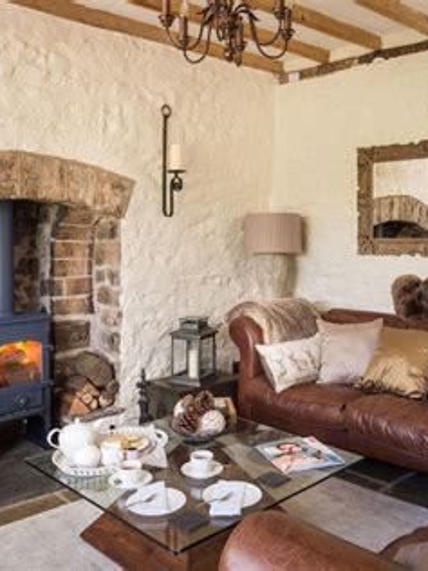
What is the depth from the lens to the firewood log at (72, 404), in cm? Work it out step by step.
Edges: (57, 409), (90, 409)
True span across the line of sight ≈ 20.9 cm
Span in the image = 90 - 57 = 33 px
Focal length ≈ 590 px
Distance from the camera = focal length × true span / span in the image = 590 × 20.9 / 33 = 373.7 cm
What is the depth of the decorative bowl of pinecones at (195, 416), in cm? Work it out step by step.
Edges: (171, 420), (227, 420)
True span across the line of sight ≈ 24.0 cm
Span in the image = 227 - 171 = 56 px
Distance from the camera = focal length × true span / span in the image = 590 × 24.0 / 56 = 252.9 cm
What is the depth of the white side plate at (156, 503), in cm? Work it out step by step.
Edges: (133, 514), (184, 493)
True span across the line of sight ≈ 18.2 cm
Span in the image = √((184 - 133)² + (514 - 493)²) = 55 px
Distance from the camera = focal length × true span / span in the image = 590 × 18.2 / 55 = 195.2 cm
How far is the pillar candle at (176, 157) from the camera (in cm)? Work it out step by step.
Edges: (174, 143), (175, 171)
True span across the line of sight ≈ 17.9 cm
Span in the image = √((175 - 174)² + (171 - 143)²) = 28 px
Distance from the camera = focal length × true span / span in the image = 590 × 17.9 / 28 = 377.2 cm
